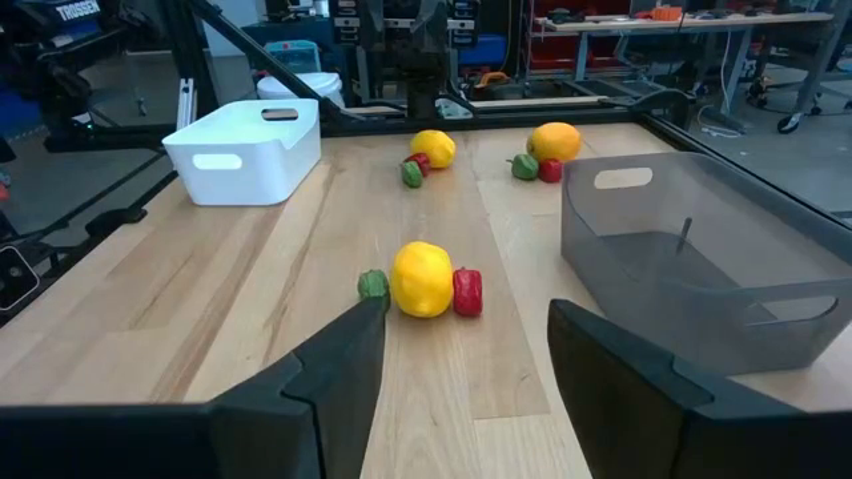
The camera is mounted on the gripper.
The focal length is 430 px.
camera to the tiny red pepper near [466, 277] distance pls
=> ~338 mm
How much does the wrist need to advance for the fingertips to be even with the yellow lemon-like fruit near [421, 272]?
=> ~192 mm
Lateral offset direction of the yellow lemon-like fruit near [421, 272] relative to the TCP: left or right?
=> left
